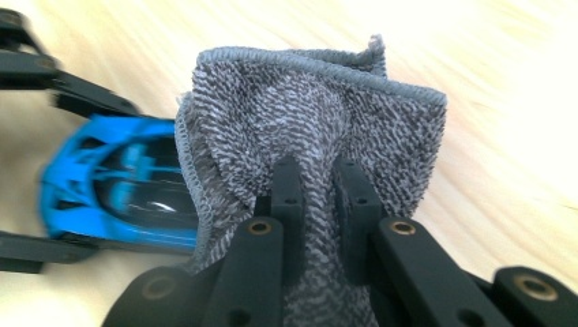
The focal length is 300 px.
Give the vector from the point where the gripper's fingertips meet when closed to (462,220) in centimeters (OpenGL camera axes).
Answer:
(8.2, -2.3, -4.2)

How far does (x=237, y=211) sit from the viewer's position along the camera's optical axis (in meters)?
0.09

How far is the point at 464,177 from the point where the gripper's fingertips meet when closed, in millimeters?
102

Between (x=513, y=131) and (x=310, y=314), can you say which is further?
(x=513, y=131)

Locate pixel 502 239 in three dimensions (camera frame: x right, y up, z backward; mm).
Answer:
(110, -39, -151)

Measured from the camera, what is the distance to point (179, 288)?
54 mm

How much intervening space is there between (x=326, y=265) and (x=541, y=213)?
0.482 ft

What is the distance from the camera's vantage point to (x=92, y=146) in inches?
5.82

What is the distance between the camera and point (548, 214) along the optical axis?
15.5 cm

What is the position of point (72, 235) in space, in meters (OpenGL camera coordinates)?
(-0.095, -0.032, -0.130)

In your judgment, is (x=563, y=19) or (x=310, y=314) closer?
(x=310, y=314)

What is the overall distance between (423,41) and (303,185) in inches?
6.56

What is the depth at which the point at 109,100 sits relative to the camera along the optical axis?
0.15 metres

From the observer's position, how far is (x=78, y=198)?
0.14 metres

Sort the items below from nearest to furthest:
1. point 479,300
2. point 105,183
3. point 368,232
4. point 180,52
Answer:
point 479,300 → point 368,232 → point 105,183 → point 180,52

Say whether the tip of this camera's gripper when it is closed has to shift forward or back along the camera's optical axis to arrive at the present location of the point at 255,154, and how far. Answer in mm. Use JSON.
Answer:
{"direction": "back", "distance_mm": 19}

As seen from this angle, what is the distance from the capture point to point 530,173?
0.537 ft

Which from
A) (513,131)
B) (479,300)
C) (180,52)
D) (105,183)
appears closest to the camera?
(479,300)

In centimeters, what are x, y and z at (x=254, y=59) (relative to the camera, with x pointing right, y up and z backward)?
(-1.1, 3.3, -9.3)

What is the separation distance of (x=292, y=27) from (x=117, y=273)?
180 millimetres

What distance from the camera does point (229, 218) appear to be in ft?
0.29

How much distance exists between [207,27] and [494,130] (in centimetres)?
19.4

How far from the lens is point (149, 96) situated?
184 mm

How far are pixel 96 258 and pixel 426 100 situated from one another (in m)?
0.16

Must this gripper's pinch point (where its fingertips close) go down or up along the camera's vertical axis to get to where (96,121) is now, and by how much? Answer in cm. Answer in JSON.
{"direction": "up", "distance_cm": 2.8}

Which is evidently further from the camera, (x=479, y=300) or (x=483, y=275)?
(x=483, y=275)

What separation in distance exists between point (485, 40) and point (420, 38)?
1.74 inches
